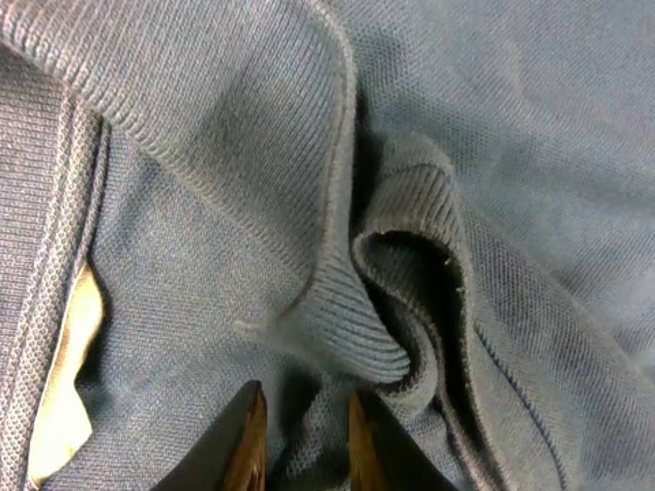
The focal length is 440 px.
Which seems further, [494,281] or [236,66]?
[494,281]

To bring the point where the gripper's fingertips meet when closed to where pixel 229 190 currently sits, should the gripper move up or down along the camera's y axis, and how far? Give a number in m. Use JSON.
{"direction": "up", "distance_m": 0.046}

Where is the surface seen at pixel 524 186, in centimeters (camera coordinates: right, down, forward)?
(5.7, -1.7, 13.0)

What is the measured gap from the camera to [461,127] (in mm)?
119

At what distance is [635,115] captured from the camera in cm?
13.8

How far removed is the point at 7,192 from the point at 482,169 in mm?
119

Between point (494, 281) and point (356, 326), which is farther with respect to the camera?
point (494, 281)

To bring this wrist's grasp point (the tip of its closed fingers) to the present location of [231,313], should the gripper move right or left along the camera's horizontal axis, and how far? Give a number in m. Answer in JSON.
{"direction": "left", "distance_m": 0.020}

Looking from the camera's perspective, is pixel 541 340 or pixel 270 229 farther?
pixel 541 340

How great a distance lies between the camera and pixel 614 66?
13.6 cm

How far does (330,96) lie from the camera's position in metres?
0.100

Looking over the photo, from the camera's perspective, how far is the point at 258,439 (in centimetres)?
8.6

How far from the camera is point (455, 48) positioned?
0.384 feet

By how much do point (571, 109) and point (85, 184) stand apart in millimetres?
134

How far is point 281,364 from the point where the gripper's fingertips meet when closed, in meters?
0.018

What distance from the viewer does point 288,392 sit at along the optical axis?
0.111 metres

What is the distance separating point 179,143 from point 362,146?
0.044 m

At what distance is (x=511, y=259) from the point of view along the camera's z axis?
0.124 m

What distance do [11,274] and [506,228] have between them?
0.423 ft

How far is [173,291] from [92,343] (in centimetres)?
2.4

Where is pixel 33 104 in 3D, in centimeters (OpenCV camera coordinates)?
(-6.5, -3.1, 9.4)

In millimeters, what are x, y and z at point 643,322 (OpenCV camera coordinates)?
(101, 25, 143)

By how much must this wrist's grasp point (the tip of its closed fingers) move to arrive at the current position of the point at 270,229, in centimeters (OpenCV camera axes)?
(-0.9, -3.8, 0.7)

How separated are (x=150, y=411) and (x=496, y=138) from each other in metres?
0.117

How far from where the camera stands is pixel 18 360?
0.101 meters
